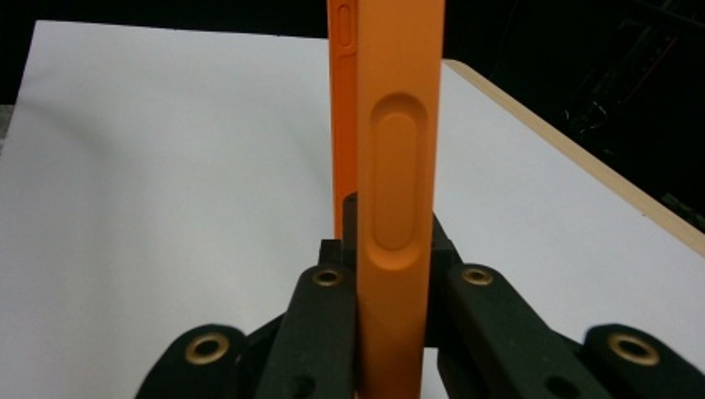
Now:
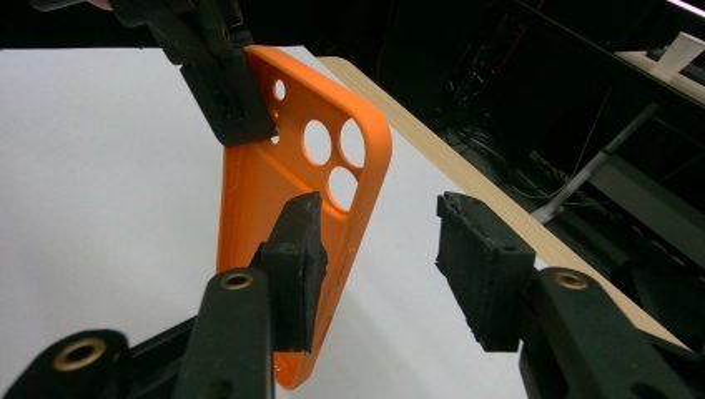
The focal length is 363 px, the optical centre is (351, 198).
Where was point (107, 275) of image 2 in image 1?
[235, 199]
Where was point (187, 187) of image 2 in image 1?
[310, 141]
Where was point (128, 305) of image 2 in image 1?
[252, 227]
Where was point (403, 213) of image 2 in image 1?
[533, 196]
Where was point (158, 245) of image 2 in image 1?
[282, 183]
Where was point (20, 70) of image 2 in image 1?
[185, 43]
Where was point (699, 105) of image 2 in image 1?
out of view
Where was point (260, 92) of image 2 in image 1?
moved
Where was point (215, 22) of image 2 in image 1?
moved
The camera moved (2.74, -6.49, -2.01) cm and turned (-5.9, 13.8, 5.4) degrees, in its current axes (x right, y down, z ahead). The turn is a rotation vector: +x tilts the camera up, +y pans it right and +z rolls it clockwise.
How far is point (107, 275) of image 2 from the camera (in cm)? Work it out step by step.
Same point in image 1: (235, 199)
Lens distortion: small
With the camera's turn undone = (235, 199) rotated by (5.9, -13.8, -5.4) degrees = (127, 176)
Parallax in y = 176 - 275 = -99 px
Pixels from centre = 176 - 198 = -22 px
Depth = (focal length * move down - pixels from centre * move ahead) / parallax = (363 * (-6.49) - (-22) * (-2.01)) / (-99) = (-2355.87 - 44.22) / (-99) = -2400.09 / (-99) = 24.2 cm
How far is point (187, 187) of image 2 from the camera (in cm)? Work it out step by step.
Same point in image 1: (310, 141)
Lens distortion: small
With the camera's turn undone = (310, 141) rotated by (5.9, -13.8, -5.4) degrees = (207, 106)
Parallax in y = 106 - 187 = -81 px
Pixels from centre = 106 - 198 = -92 px
Depth = (focal length * move down - pixels from centre * move ahead) / parallax = (363 * (-6.49) - (-92) * (-2.01)) / (-81) = (-2355.87 - 184.92) / (-81) = -2540.79 / (-81) = 31.4 cm
